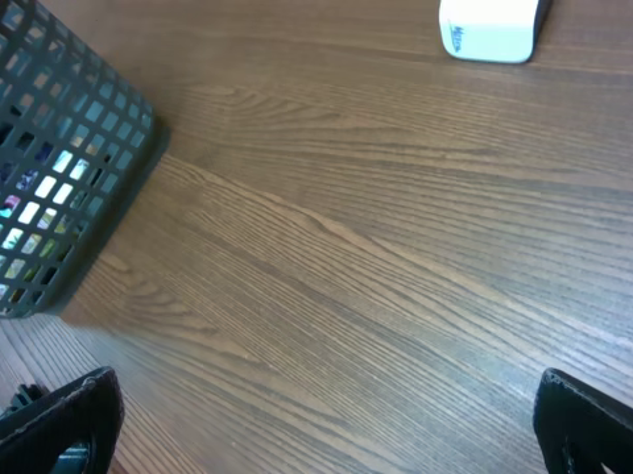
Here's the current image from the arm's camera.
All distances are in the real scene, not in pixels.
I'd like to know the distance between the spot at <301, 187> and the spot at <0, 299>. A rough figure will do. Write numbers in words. Forty centimetres
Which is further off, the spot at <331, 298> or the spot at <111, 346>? The spot at <111, 346>
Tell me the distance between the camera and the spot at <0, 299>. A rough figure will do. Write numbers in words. Fifty-four centimetres
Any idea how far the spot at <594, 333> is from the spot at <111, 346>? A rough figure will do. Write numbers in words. Fifty-three centimetres
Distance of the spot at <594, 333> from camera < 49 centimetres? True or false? True
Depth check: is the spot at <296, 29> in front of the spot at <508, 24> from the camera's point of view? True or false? False
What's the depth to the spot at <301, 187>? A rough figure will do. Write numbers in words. Forty-nine centimetres
